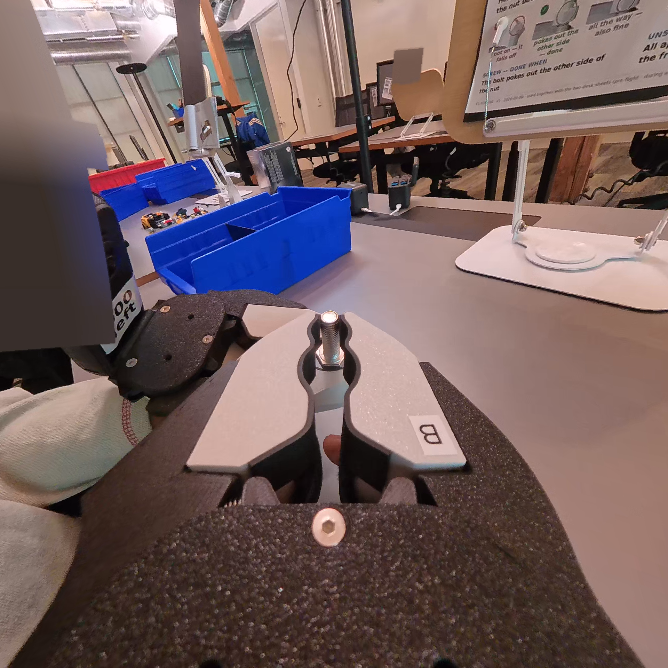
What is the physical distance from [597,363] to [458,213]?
42.4cm

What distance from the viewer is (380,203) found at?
2.347ft

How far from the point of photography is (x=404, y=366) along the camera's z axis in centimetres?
9.3

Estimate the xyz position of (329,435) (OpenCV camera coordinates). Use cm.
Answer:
(-0.3, 8.2, 22.7)

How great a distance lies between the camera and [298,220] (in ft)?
1.32

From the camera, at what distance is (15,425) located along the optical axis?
206 millimetres

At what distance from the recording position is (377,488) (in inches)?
2.93

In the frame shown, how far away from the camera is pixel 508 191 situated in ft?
5.79

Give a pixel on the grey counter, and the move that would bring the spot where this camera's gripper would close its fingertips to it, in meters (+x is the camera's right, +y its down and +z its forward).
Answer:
[452, 343], offset (0.123, 0.019, 0.145)

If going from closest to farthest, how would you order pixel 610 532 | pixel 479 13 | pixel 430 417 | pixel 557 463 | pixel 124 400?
pixel 430 417 → pixel 610 532 → pixel 557 463 → pixel 124 400 → pixel 479 13

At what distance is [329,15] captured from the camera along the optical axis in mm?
4423

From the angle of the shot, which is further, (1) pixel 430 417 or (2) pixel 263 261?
(2) pixel 263 261

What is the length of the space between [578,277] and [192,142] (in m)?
1.21

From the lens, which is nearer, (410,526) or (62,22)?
(410,526)

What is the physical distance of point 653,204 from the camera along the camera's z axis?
60.81 inches

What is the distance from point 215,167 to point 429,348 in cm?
122.6

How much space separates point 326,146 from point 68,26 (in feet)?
17.82

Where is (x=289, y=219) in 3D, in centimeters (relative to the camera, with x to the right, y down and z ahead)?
(-6.2, -16.0, 39.1)
